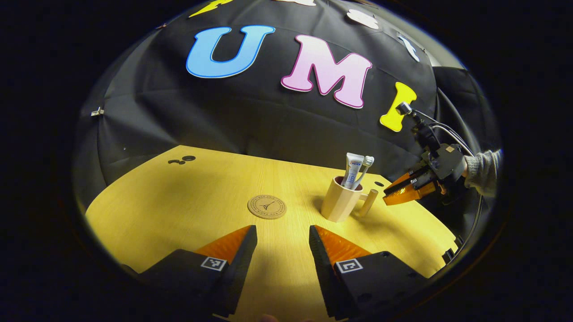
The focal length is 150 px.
Compute the depth of the spot at pixel (x=350, y=187) in camera coordinates. Give it in centimetres. Roughly is fine.
Answer: 29cm.
Which is closer to where the photo was taken from, the spot at pixel (x=369, y=198) or the spot at pixel (x=309, y=91)?
Answer: The spot at pixel (x=369, y=198).
Estimate, in the real 3D scene, the distance from the spot at pixel (x=369, y=198) to the spot at pixel (x=380, y=238). Give it in centimetres. Roughly is fine.
Answer: 13cm.
I'm checking: the spot at pixel (x=174, y=188) further than 60cm from the camera? (yes/no)
Answer: No.
Give the depth of the spot at pixel (x=303, y=214) relative to the camera. Give it in centimetres. Roughly is fine.
Answer: 32cm.
For the spot at pixel (x=220, y=119) and the spot at pixel (x=380, y=238), which is farther from the camera?
Answer: The spot at pixel (x=220, y=119).
Tell me how far it is between the spot at pixel (x=309, y=91) and the spot at pixel (x=174, y=188). Give it in centimetres. Roughly is fine.
Answer: 55cm.
Please estimate how far the spot at pixel (x=220, y=119) lies from the spot at pixel (x=350, y=187). Give it in centimetres. Roughly is fine.
Answer: 52cm.
